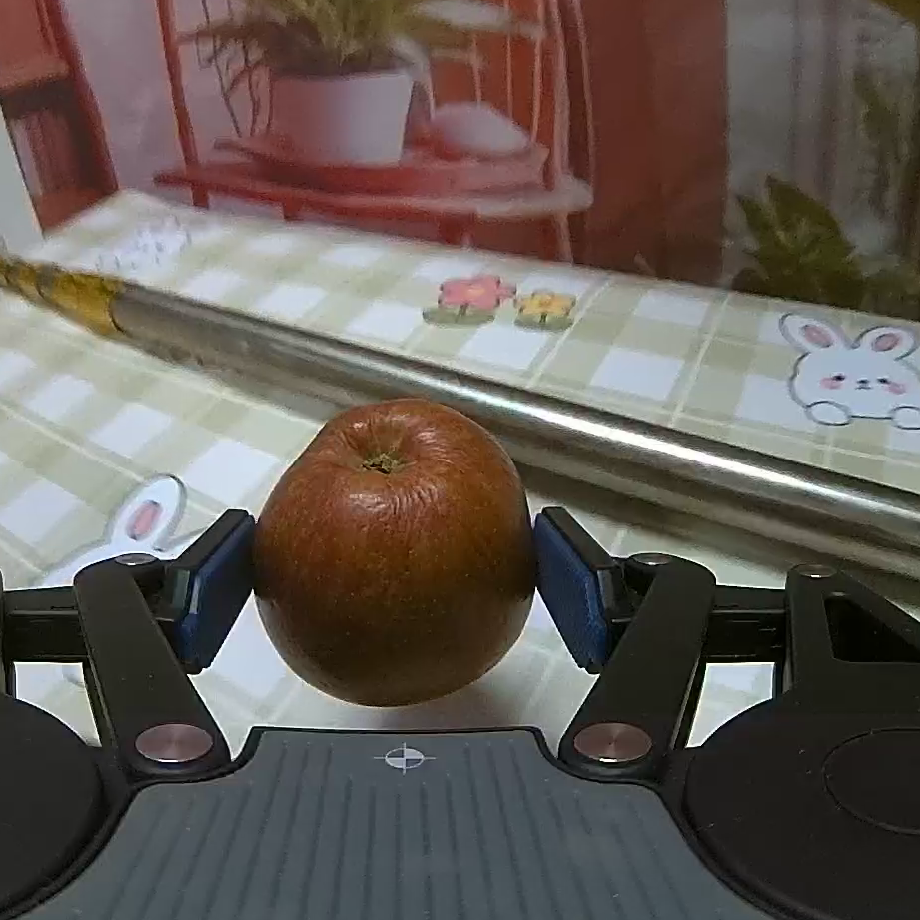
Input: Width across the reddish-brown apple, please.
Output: Looks like 47 millimetres.
